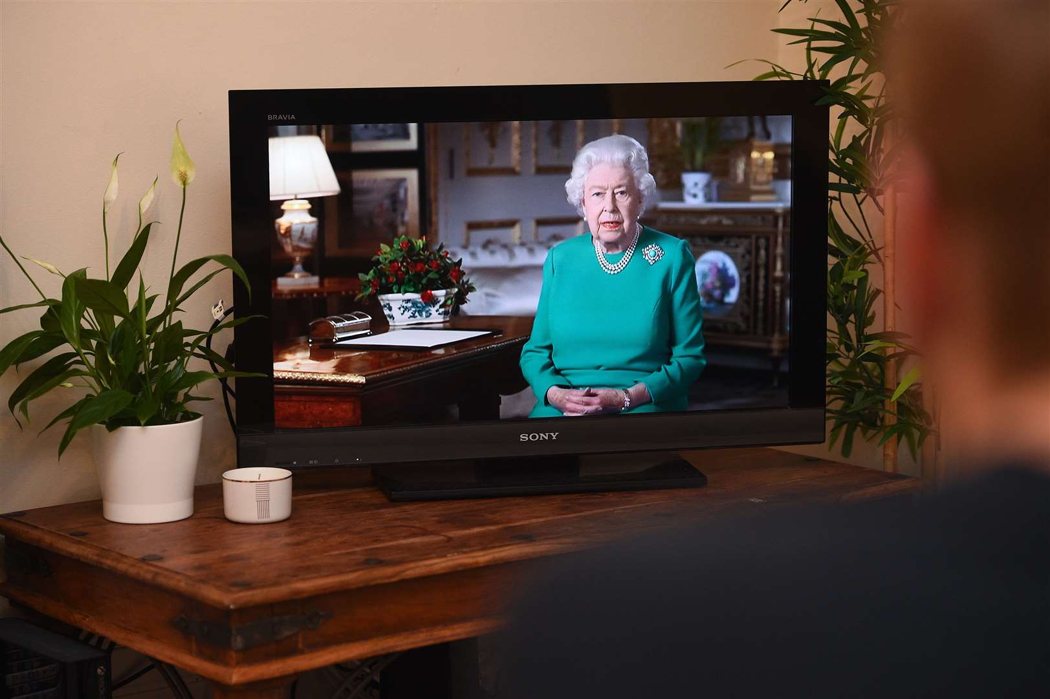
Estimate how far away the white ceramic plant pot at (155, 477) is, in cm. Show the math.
Endpoints: (96, 459), (198, 459)
Actual size ≈ 12.3 cm
Apparent size = 198 - 96 = 102 px
Focal length ≈ 2280 px
Distance from the camera = focal length * actual size / apparent size = 2280 * 12.3 / 102 = 274.9 cm
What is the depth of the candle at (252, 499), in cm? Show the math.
Endpoints: (222, 495), (292, 495)
Actual size ≈ 8.3 cm
Apparent size = 292 - 222 = 70 px
Distance from the camera = focal length * actual size / apparent size = 2280 * 8.3 / 70 = 270.3 cm
